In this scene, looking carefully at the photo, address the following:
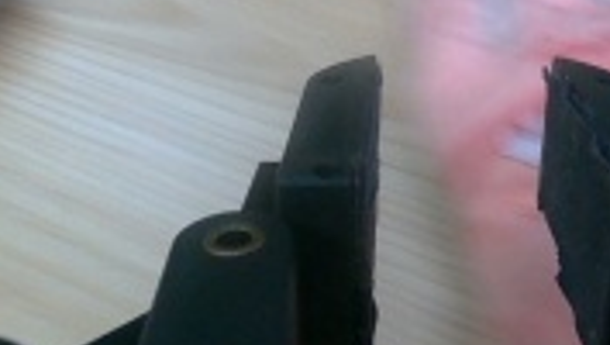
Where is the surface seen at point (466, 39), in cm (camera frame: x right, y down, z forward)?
(4.2, -3.4, 18.6)

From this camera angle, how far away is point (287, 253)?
70mm

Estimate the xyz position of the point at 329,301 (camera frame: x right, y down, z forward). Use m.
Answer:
(0.003, 0.013, 0.078)

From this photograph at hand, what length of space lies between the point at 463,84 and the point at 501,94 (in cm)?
1.1

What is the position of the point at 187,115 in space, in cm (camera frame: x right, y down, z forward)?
(-3.2, -1.7, 21.6)

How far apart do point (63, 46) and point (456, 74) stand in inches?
4.68

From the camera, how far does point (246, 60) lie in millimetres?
223

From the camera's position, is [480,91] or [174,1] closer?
[480,91]

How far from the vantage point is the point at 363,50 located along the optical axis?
223mm

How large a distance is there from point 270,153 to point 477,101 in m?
0.061

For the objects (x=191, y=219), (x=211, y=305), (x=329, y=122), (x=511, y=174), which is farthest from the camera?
(x=191, y=219)

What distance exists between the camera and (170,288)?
0.066 metres

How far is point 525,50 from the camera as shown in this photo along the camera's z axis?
177 millimetres

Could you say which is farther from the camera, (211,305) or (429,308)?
(429,308)

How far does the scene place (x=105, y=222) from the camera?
7.99 inches

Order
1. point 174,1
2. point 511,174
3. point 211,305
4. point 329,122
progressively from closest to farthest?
1. point 211,305
2. point 329,122
3. point 511,174
4. point 174,1

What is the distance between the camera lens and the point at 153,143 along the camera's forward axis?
213 millimetres

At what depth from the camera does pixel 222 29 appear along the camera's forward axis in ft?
0.750

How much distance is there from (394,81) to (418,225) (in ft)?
0.149

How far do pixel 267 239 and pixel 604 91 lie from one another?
48 mm

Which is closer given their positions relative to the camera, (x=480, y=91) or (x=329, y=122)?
(x=329, y=122)

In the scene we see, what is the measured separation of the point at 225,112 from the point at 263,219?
144 millimetres

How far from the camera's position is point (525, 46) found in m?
0.178
